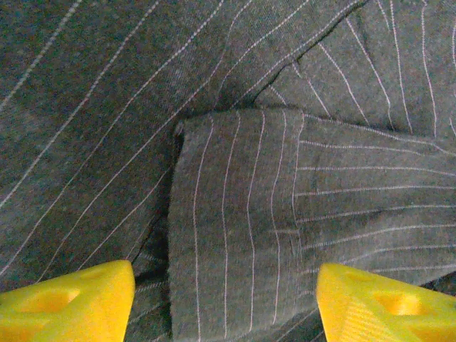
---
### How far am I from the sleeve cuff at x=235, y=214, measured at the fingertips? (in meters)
Looks like 0.027 m.

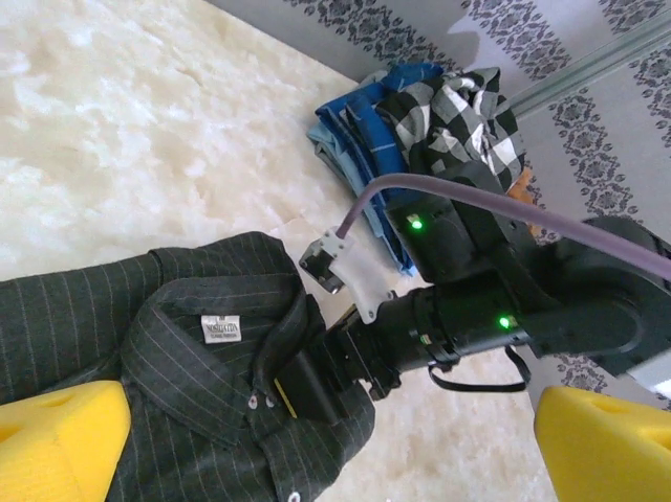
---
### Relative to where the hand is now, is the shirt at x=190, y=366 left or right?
It's left for the shirt at x=190, y=366.

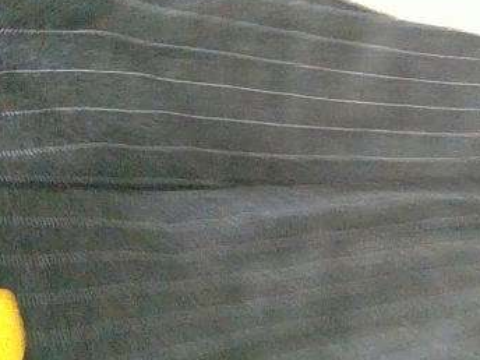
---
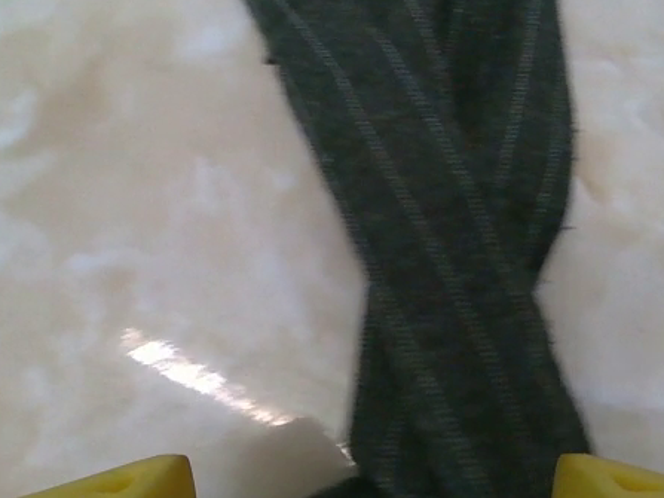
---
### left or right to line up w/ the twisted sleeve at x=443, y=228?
Going by the photo, right.

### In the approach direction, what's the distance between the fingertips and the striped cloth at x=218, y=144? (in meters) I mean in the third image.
About 0.105 m, forward only.

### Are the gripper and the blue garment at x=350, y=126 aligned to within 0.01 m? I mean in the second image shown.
No

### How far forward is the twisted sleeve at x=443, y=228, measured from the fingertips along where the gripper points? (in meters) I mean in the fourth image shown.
I'd say 0.052 m.

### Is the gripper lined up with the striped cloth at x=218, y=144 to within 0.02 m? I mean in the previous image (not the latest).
No

